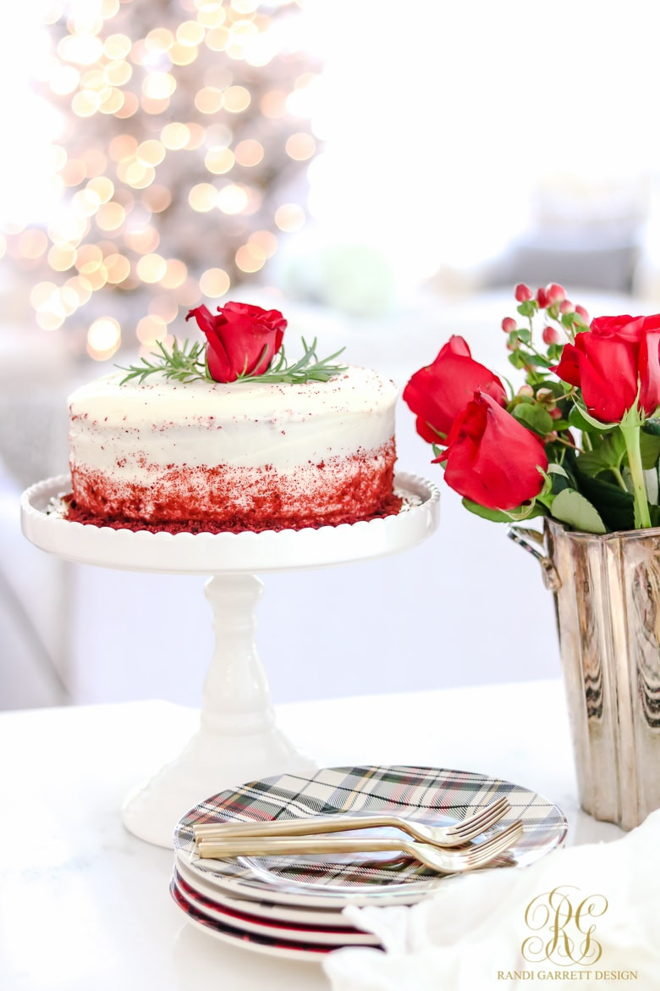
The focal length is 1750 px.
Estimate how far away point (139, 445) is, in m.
1.133
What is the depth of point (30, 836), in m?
1.133
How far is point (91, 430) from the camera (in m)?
1.154
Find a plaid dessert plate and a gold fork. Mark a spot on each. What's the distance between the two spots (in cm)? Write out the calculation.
Plaid dessert plate: at (358, 799), depth ≈ 105.6 cm
Gold fork: at (366, 846), depth ≈ 97.6 cm
Difference in the image plane ≈ 1.3 cm
Depth difference = 105.6 - 97.6 = 8.0 cm
Total distance = √(difference in the image plane² + depth difference²) = √(1.3² + 8.0²) = 8.1 cm
